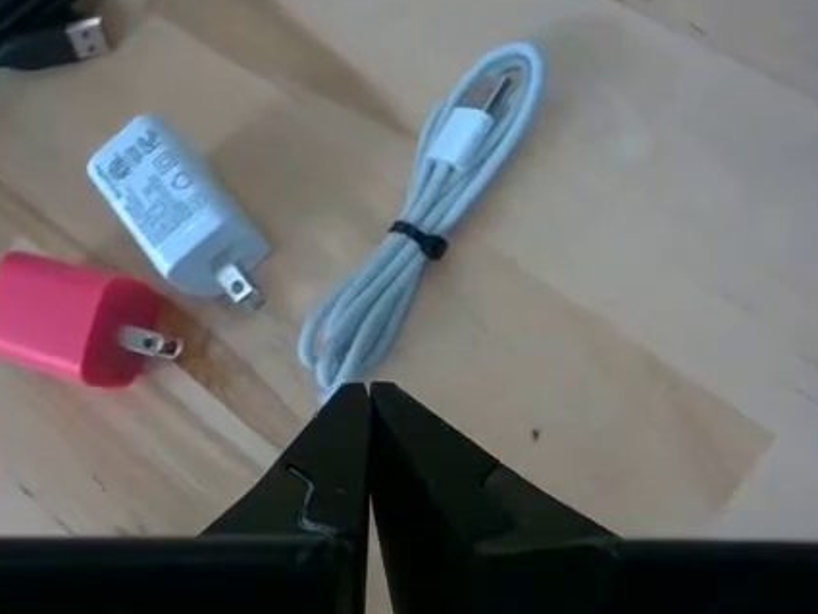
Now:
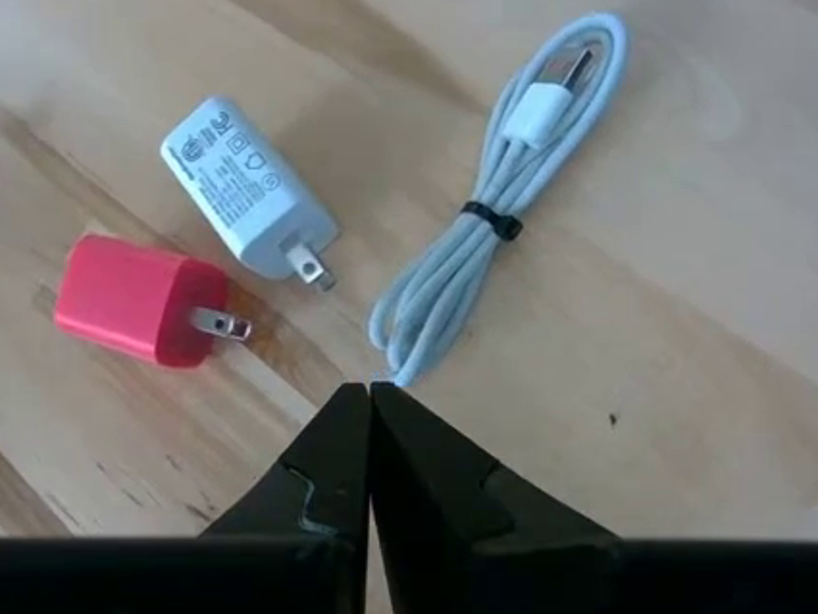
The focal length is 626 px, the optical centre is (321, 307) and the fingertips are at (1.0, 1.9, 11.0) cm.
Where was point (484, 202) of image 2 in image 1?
[410, 221]
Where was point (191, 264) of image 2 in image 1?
[120, 282]
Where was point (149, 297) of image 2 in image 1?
[76, 315]
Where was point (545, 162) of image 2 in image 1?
[470, 183]
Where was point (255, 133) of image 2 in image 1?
[182, 152]
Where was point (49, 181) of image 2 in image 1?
out of view
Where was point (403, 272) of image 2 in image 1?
[333, 290]
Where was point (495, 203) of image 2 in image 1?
[421, 222]
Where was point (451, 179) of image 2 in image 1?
[380, 199]
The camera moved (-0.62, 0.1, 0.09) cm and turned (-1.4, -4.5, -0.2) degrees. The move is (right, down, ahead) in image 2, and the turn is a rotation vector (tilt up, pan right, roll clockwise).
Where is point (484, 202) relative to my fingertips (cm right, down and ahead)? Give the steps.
Same point in image 1: (410, 221)
Lens distortion: small
Corrected for the turn = (410, 221) rotated by (1.4, 4.5, 0.2) degrees = (462, 204)
Disparity in x = 462 − 484 = -22 px
Pixels from centre = 462 − 321 = 141 px
Depth = (focal length × move right − pixels from centre × move ahead) ÷ disparity = (626 × (-0.62) − 141 × 0.09) ÷ (-22) = (-388.12 − 12.69) ÷ (-22) = -400.81 ÷ (-22) = 18.2 cm
Right of the camera = (x − centre x) × depth ÷ focal length = (484 − 321) × 18.2 ÷ 626 = 4.7 cm
Down from the camera = (y − centre y) × depth ÷ focal length = (202 − 307) × 18.2 ÷ 626 = -3.1 cm
From the fingertips = (right, down, depth) − fingertips = (4.7, -3.1, 18.2) − (1.0, 1.9, 11.0) = (3.7, -5.0, 7.2) cm
Would the fingertips close on that exact spot? no
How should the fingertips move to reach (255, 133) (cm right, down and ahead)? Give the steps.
Same point in image 1: (182, 152)
Lens distortion: small
Corrected for the turn = (182, 152) rotated by (1.4, 4.5, 0.2) degrees = (233, 138)
Disparity in x = 233 − 255 = -22 px
Pixels from centre = 233 − 321 = -88 px
Depth = (focal length × move right − pixels from centre × move ahead) ÷ disparity = (626 × (-0.62) − (-88) × 0.09) ÷ (-22) = (-388.12 − (-7.92)) ÷ (-22) = -380.2 ÷ (-22) = 17.3 cm
Right of the camera = (x − centre x) × depth ÷ focal length = (255 − 321) × 17.3 ÷ 626 = -1.8 cm
Down from the camera = (y − centre y) × depth ÷ focal length = (133 − 307) × 17.3 ÷ 626 = -4.8 cm
From the fingertips = (right, down, depth) − fingertips = (-1.8, -4.8, 17.3) − (1.0, 1.9, 11.0) = (-2.8, -6.7, 6.3) cm
Would the fingertips close on that exact spot? no
